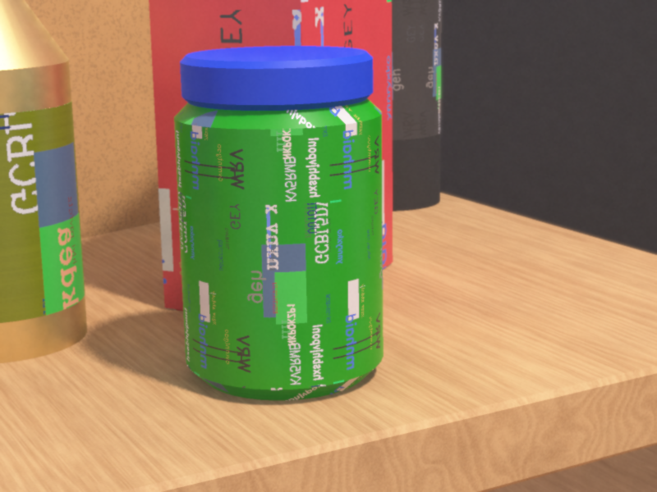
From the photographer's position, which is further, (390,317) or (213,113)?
(390,317)

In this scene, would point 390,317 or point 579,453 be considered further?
point 390,317

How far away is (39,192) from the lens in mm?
428

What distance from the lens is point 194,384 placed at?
1.340 ft

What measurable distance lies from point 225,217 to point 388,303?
138mm

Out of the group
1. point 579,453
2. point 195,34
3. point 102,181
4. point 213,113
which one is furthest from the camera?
point 102,181

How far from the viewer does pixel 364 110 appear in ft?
1.260

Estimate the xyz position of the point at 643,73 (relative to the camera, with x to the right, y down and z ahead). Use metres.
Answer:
(0.782, -0.429, 3.003)

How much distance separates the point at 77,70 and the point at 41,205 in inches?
7.47

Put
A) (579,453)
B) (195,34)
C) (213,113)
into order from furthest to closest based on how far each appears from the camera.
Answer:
(195,34)
(579,453)
(213,113)

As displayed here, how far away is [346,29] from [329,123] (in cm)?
12.4

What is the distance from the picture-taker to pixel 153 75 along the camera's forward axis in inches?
18.57

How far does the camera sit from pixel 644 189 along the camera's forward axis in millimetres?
3070

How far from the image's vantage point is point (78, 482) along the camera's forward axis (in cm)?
33.5

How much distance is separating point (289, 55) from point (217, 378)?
0.350ft

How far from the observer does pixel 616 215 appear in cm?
309.8

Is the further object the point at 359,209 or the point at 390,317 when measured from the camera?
the point at 390,317

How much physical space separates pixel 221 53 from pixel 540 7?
2.725 meters

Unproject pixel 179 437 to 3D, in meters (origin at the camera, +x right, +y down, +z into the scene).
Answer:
(-0.045, 0.058, 0.365)

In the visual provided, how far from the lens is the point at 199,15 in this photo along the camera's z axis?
0.458 metres

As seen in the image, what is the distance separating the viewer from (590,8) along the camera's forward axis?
117.65 inches

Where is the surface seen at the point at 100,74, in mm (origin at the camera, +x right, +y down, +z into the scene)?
(-116, -87, 614)

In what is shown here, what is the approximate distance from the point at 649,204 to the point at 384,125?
8.733 ft
